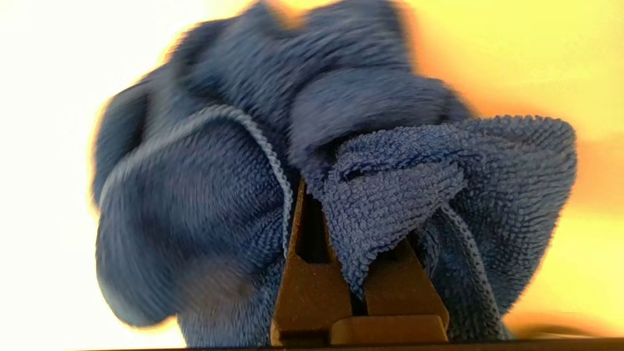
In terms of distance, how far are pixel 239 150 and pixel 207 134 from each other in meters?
0.013

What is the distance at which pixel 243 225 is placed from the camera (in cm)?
12.5

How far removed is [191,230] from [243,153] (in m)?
0.038

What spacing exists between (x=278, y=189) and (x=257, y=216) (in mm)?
14

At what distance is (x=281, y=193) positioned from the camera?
12.2 cm

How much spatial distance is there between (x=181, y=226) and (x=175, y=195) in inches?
0.51

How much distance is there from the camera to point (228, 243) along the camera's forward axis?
0.412 ft

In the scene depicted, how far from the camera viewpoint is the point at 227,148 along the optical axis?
12.1cm

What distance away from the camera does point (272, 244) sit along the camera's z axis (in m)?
0.121

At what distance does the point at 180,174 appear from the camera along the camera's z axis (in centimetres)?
12.3

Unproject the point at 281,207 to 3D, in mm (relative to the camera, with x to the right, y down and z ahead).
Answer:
(-13, 12, 123)

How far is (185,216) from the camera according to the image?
12.5 cm

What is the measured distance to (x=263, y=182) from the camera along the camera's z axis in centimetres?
12.2

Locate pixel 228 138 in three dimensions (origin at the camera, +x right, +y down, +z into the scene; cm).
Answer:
(-3.3, -1.5, 12.1)
